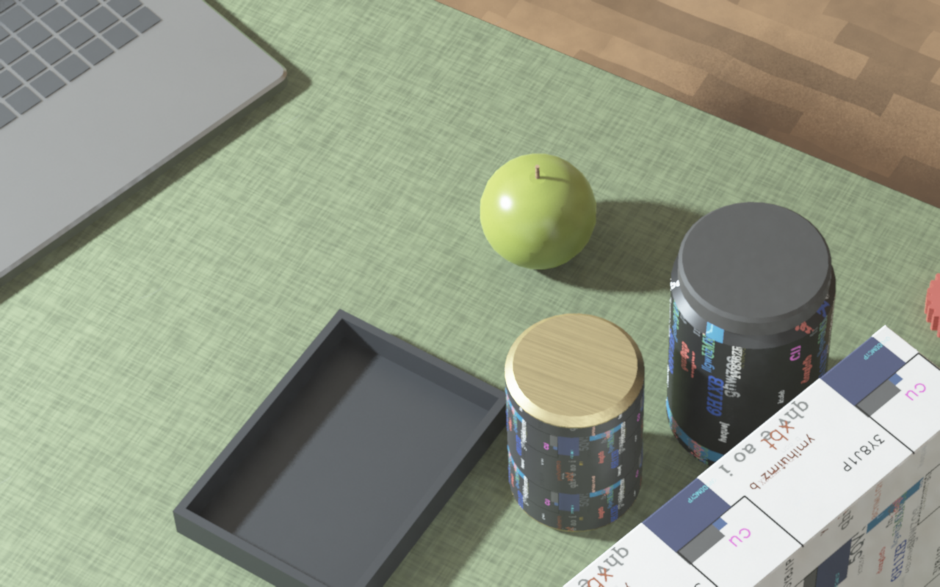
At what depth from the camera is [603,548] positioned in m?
1.624

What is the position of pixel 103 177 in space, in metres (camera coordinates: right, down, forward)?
(-0.220, -0.070, 1.779)

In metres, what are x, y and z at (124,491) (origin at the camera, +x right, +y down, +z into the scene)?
(-0.193, 0.111, 1.657)

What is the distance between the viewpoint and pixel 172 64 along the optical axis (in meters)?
1.831

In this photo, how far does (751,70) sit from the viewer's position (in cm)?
272.2

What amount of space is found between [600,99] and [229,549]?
1.283ft

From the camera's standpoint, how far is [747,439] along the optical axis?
4.284 feet

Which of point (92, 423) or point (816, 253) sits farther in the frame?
point (92, 423)

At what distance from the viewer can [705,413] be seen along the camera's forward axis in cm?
161.1

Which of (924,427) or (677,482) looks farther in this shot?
(677,482)

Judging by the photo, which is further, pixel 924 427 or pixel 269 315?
pixel 269 315

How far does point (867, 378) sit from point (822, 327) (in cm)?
24.1

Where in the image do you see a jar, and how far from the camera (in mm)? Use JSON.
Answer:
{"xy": [745, 323], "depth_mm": 1538}

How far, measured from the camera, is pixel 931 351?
1.697 m

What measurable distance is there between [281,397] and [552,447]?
18.6 centimetres

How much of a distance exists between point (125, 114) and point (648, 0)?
3.456ft

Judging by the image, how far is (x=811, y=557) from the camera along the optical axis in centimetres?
128.7

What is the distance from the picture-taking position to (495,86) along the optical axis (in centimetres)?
182.8
